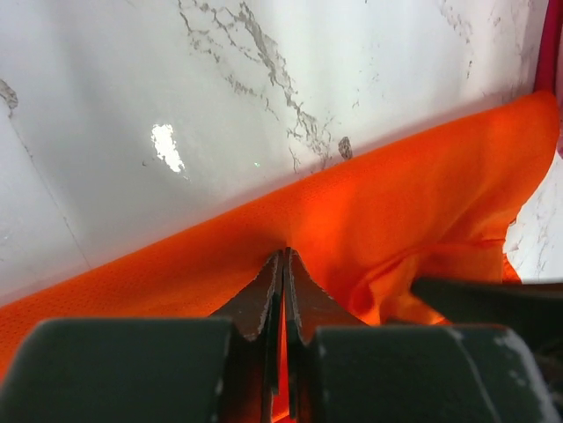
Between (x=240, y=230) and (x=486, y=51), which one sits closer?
(x=240, y=230)

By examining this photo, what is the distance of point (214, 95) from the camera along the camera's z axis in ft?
0.383

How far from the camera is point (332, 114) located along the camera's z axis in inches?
5.76

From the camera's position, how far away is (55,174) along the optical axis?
9.9 cm

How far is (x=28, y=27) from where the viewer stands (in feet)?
0.282

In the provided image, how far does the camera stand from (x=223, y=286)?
13.8 centimetres

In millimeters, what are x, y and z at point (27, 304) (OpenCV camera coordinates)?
(-78, 28, 103)

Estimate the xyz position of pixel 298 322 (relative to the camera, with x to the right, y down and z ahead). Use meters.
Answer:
(0.003, 0.023, 0.073)

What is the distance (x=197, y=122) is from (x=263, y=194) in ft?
0.129

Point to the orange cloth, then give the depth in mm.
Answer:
[422, 194], 186 mm

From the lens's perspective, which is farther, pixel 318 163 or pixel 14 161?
pixel 318 163

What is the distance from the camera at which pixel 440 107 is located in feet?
0.604

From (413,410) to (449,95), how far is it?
0.627 feet

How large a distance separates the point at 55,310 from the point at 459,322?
201 mm

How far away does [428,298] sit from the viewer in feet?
0.682

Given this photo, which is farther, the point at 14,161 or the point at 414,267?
the point at 414,267

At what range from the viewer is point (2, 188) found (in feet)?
0.307

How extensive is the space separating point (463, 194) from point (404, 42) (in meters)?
0.095
